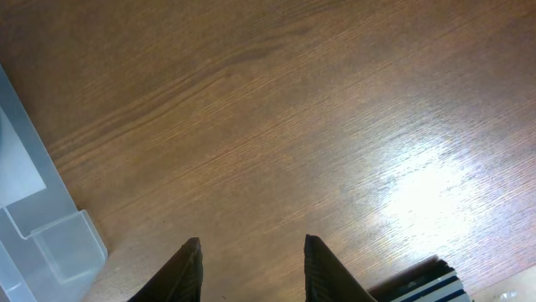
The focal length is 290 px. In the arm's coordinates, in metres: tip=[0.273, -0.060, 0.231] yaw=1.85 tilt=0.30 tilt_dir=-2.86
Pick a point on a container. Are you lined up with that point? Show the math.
Container: pixel (34, 252)
Going straight down, the gripper lands at: (247, 149)
Error right in the picture ≈ -0.258 m
Error up in the picture ≈ -0.128 m
Picture right, in the arm's axes = (cos(yaw), sin(yaw)) = (cos(1.85), sin(1.85)) = (-0.276, 0.961)
Picture up, in the arm's axes = (-sin(yaw), cos(yaw)) = (-0.961, -0.276)
Move = error right × picture right + error up × picture up = -0.258 × (-0.276, 0.961) + (-0.128) × (-0.961, -0.276) = (0.194, -0.213) m
New position = tip + move = (0.273, -0.060) + (0.194, -0.213) = (0.467, -0.273) m
Length of the move = √(0.194² + (-0.213)²) = 0.288 m
Lined up (within 0.02 m)? 0.288 ≥ 0.02, so no
